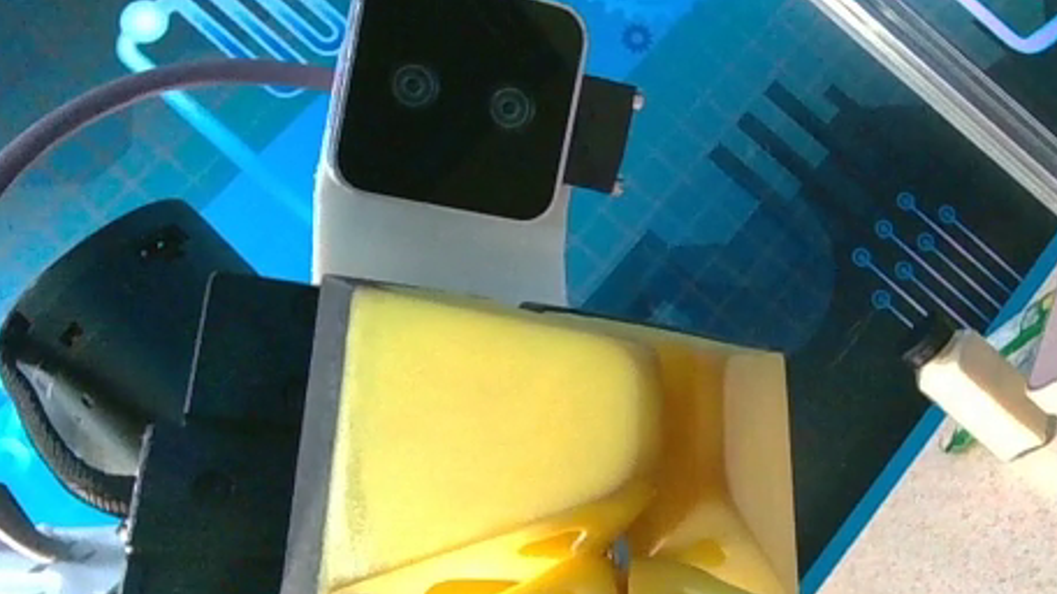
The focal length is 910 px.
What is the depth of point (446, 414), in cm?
9.0
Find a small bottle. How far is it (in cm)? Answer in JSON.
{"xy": [986, 393], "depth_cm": 59.6}
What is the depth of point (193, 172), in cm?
79.8
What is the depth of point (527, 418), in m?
0.087
